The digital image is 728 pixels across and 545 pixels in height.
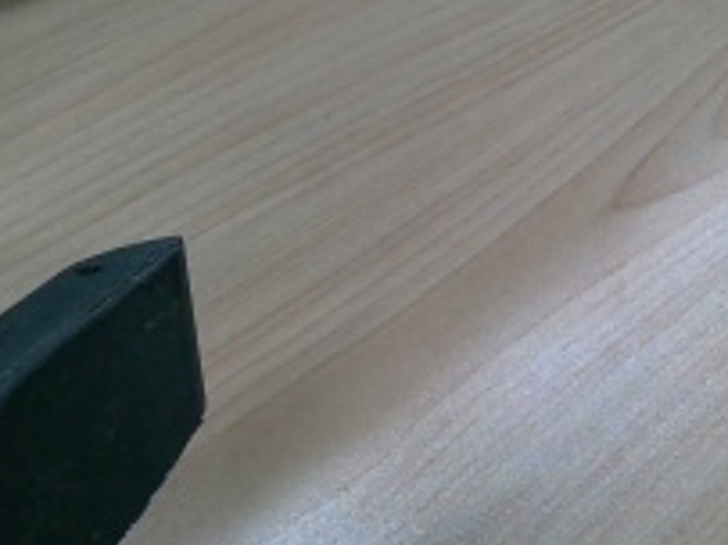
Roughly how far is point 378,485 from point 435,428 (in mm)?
13

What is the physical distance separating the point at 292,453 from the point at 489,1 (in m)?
0.14

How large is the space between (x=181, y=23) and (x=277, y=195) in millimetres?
81

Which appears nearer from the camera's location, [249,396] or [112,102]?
[249,396]

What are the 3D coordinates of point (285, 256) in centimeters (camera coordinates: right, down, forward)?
(-1.5, -0.3, 16.2)

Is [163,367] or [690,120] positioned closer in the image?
[163,367]

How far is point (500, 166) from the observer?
0.546ft

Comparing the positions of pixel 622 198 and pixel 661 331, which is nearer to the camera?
pixel 661 331

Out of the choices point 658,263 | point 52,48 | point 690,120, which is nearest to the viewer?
point 658,263

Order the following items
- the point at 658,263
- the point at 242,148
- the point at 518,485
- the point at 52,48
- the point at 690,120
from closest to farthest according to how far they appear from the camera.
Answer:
the point at 518,485
the point at 658,263
the point at 690,120
the point at 242,148
the point at 52,48

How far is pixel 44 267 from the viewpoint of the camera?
0.17 meters

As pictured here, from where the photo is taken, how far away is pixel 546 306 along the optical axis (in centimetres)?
14.1

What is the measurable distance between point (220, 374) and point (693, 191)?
9.9cm

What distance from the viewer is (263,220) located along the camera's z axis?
0.558 feet

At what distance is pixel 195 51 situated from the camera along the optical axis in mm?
216

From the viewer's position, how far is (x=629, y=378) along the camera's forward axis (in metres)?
0.13

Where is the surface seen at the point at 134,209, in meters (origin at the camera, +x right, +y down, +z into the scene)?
(-0.049, -0.014, 0.180)

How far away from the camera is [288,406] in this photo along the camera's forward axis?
14.0 cm

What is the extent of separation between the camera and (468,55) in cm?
19.3

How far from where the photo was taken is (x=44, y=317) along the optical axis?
0.08 meters

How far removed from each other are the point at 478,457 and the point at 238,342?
0.167 feet

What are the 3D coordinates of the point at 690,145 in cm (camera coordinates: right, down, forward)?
(7.1, -2.8, 15.9)

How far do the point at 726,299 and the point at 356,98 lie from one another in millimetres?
99
